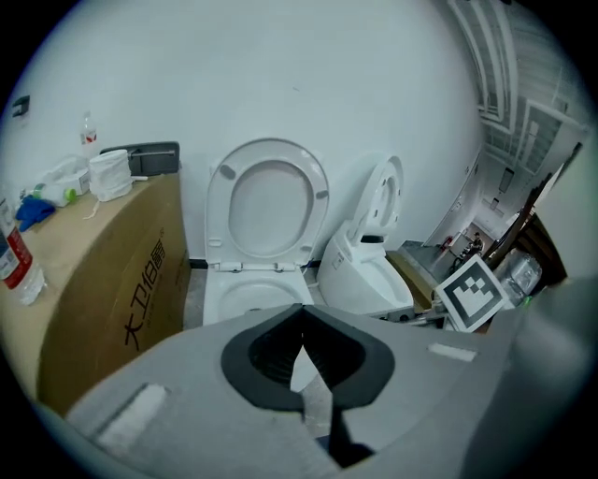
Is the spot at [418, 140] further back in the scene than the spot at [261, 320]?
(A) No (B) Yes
(B) Yes

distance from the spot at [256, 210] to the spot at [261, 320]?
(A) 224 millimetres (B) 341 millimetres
(B) 341 millimetres

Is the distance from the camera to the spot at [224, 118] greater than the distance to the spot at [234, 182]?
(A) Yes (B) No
(A) Yes

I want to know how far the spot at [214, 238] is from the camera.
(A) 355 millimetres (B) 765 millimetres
(A) 355 millimetres

